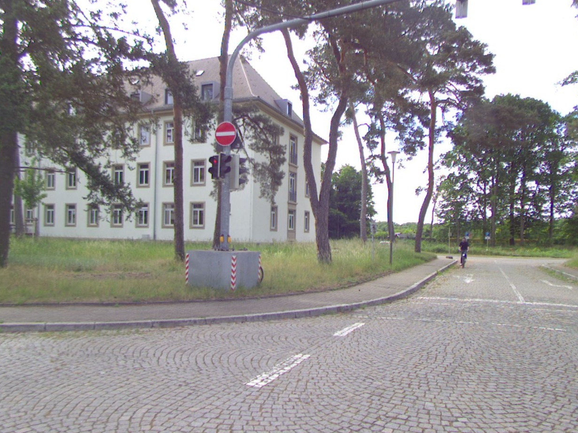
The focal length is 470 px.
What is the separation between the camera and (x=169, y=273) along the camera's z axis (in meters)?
13.2

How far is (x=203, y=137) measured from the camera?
14.6 metres

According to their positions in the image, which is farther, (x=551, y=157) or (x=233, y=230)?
(x=551, y=157)

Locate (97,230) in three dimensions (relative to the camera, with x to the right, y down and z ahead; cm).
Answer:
(-1815, 127, 4362)

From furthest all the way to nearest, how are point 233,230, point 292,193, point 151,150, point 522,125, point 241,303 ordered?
1. point 292,193
2. point 151,150
3. point 233,230
4. point 522,125
5. point 241,303

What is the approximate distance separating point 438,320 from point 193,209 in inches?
1289

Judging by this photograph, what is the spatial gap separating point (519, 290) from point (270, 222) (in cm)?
2713

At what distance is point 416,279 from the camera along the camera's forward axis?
56.2ft

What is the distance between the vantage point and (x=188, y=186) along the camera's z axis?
131ft

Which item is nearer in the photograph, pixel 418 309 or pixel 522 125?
pixel 418 309

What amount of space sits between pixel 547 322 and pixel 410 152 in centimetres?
3535

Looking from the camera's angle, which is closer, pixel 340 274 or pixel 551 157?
pixel 340 274

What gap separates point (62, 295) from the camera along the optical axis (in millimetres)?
9581

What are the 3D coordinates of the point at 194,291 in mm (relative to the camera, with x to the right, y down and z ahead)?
(-2174, 1661, 10648)

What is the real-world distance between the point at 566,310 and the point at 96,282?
35.6 feet

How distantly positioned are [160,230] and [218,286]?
102 ft

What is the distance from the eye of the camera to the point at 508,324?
848 cm

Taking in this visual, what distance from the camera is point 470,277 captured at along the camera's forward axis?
1999 centimetres

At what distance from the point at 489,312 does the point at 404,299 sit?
288 cm

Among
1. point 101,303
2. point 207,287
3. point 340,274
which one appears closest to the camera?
point 101,303

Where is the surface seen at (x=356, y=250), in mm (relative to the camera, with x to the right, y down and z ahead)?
(2704, 1321, 18826)

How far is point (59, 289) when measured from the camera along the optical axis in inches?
402

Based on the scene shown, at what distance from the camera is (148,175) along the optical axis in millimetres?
41450
